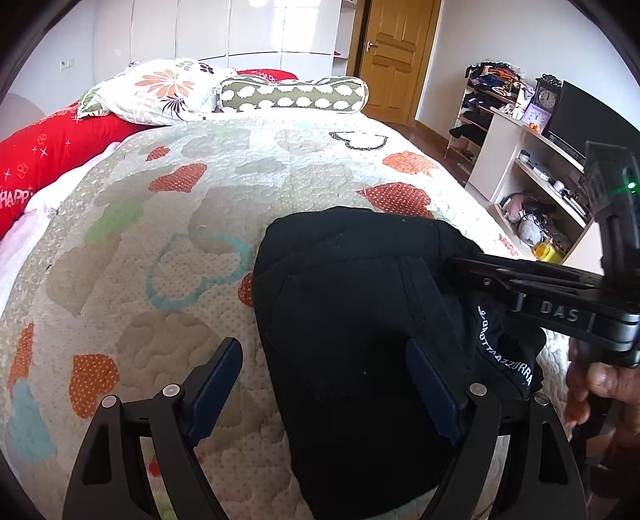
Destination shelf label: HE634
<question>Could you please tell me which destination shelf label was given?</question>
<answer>The destination shelf label is HE634.</answer>
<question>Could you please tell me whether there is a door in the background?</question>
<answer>Yes, there is a door in the background.</answer>
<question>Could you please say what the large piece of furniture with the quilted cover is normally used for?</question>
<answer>Sleeping or resting</answer>
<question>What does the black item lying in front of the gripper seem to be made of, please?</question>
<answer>It seems to be made of fabric.</answer>
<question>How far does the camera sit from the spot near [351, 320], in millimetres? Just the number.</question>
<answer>132</answer>
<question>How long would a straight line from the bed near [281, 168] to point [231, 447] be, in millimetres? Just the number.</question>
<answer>314</answer>
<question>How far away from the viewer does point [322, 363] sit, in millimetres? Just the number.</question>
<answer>119</answer>
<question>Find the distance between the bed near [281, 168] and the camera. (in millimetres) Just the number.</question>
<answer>313</answer>
